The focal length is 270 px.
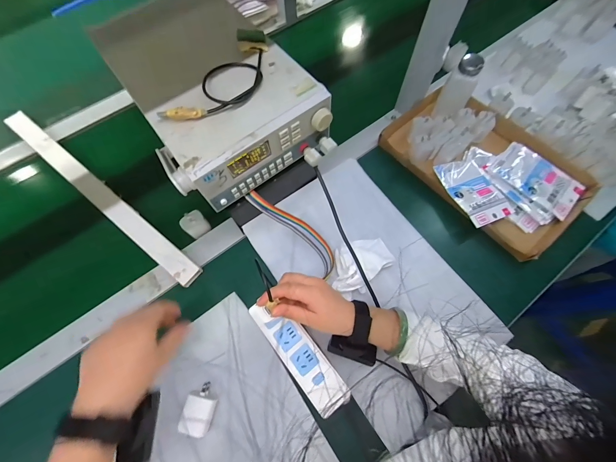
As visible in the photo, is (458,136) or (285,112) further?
(458,136)

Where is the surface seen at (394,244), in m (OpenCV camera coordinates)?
(0.157, 0.024, 0.488)

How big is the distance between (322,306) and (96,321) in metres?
0.40

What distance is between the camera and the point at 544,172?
517mm

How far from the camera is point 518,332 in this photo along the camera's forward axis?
106.3cm

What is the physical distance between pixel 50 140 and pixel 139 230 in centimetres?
31.6

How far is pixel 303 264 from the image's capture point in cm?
48.6

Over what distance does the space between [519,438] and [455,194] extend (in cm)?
36.7

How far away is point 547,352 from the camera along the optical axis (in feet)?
3.36

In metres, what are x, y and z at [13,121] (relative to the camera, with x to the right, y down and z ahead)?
(-0.636, -0.236, 0.584)

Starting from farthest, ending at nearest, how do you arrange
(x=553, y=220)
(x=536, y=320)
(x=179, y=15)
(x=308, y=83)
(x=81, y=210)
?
(x=536, y=320)
(x=81, y=210)
(x=553, y=220)
(x=179, y=15)
(x=308, y=83)

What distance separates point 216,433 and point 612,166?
82.7 cm

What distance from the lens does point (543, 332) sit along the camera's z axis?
100.7 cm

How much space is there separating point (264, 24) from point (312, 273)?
2.285 ft

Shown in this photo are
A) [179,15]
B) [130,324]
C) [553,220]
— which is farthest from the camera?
[553,220]

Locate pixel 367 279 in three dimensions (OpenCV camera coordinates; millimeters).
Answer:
(99, 80, 446)

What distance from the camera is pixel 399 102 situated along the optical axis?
59.0cm

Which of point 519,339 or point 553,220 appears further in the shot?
point 519,339

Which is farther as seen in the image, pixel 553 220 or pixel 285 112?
pixel 553 220

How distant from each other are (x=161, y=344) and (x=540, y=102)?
84.9 centimetres

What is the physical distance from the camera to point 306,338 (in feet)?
1.36

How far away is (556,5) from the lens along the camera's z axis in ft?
2.34

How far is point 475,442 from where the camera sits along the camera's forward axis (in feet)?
1.16
